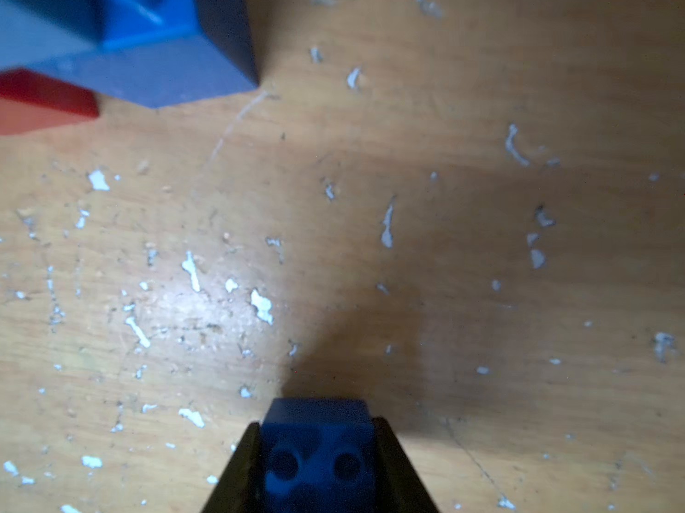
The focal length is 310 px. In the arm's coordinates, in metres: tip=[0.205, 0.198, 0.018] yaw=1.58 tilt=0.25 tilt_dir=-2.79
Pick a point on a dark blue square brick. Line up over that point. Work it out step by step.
Dark blue square brick: at (319, 459)
Going straight down, the gripper lands at: (308, 438)
Gap right in the picture ≈ 0.004 m
Gap up in the picture ≈ 0.006 m, ignoring height (the point only appears below the landing spot because of the viewpoint)
Picture right, in the arm's axes = (cos(yaw), sin(yaw)) = (cos(1.58), sin(1.58)) = (-0.009, 1.000)
Picture up, in the arm's axes = (-sin(yaw), cos(yaw)) = (-1.000, -0.009)
Move = gap right × picture right + gap up × picture up = 0.004 × (-0.009, 1.000) + 0.006 × (-1.000, -0.009) = (-0.006, 0.004) m
New position = tip + move = (0.205, 0.198) + (-0.006, 0.004) = (0.199, 0.202) m
Distance to move = √((-0.006)² + 0.004²) = 0.007 m
Already lined up (within 0.02 m)? 0.007 < 0.02, so yes
